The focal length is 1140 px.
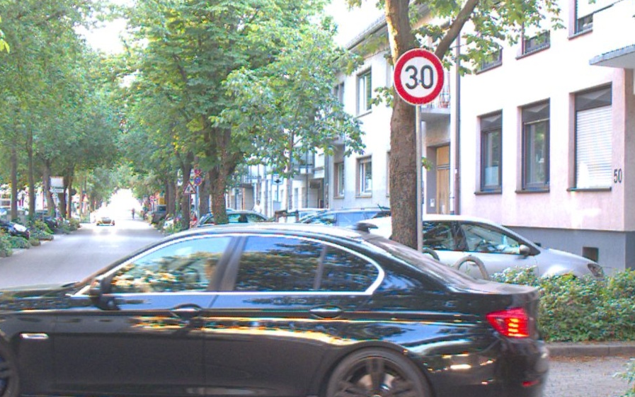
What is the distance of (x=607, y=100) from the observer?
2252 cm

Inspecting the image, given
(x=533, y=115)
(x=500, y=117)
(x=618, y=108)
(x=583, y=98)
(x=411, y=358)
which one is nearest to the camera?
(x=411, y=358)

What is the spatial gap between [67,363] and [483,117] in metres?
23.1

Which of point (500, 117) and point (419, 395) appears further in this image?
point (500, 117)

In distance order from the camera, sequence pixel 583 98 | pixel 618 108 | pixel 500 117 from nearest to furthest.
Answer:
1. pixel 618 108
2. pixel 583 98
3. pixel 500 117

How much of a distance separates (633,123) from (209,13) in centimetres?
1725

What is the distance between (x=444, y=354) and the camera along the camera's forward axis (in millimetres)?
7472

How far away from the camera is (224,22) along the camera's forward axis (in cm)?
4000

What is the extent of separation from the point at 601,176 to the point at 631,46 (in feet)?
12.3

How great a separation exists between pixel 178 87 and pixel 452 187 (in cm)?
1395

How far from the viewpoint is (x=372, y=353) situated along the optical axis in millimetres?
7493

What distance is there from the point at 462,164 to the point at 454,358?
24350mm

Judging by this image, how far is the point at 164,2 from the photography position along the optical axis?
30874 millimetres

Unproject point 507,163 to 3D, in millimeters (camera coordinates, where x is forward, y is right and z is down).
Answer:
(27845, 4601, -815)

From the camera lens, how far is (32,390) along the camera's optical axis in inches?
323

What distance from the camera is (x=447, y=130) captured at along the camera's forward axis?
33.4 meters

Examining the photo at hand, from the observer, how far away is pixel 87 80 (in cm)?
4945

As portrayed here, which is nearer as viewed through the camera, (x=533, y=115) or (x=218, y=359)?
(x=218, y=359)

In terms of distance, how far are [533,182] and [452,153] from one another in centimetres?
578

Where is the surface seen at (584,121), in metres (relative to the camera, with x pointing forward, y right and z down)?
(23.67, 5.48, -1.50)

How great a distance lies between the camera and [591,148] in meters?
23.3

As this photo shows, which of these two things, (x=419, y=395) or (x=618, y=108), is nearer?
(x=419, y=395)

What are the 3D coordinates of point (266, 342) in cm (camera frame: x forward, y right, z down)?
(764, -34, 92)
